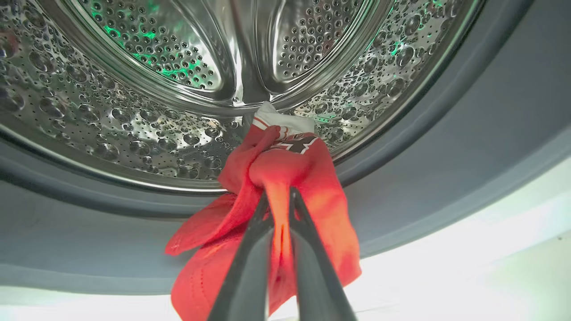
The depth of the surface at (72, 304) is 15.4 centimeters.
